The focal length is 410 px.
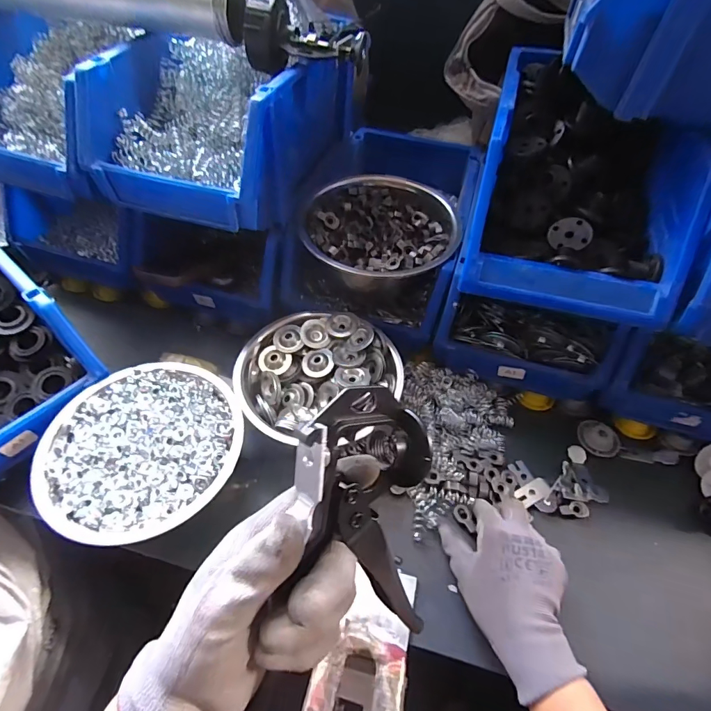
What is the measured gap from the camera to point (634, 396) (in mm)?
447

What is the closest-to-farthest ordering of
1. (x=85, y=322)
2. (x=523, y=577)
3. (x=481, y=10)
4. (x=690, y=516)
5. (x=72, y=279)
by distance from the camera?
(x=523, y=577)
(x=690, y=516)
(x=481, y=10)
(x=72, y=279)
(x=85, y=322)

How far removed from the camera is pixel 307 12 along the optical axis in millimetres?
466

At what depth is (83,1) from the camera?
0.496 metres

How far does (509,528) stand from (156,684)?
0.292m

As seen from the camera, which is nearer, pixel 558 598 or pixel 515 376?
pixel 558 598

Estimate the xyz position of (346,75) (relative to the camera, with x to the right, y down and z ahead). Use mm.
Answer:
(-13, -386, 560)

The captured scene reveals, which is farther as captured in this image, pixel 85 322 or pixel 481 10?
pixel 85 322

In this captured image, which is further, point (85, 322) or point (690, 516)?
point (85, 322)

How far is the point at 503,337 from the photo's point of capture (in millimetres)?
477

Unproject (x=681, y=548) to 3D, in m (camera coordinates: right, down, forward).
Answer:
(0.342, 0.203, 0.427)

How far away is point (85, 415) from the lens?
414 millimetres

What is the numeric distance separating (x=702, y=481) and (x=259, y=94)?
0.633 m

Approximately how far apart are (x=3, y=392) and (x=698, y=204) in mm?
722

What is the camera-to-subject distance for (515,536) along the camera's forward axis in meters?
0.359

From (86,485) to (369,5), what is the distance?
0.847 meters

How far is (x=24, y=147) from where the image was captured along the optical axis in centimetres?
47.0

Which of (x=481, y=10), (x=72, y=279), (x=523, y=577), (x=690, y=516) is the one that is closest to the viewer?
(x=523, y=577)

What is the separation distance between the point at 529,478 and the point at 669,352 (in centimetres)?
23.2

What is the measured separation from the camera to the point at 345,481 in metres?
0.216

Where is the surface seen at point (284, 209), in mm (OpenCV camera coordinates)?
(-82, -169, 471)

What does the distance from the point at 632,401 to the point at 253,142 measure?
1.577ft

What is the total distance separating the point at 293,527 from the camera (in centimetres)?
18.4
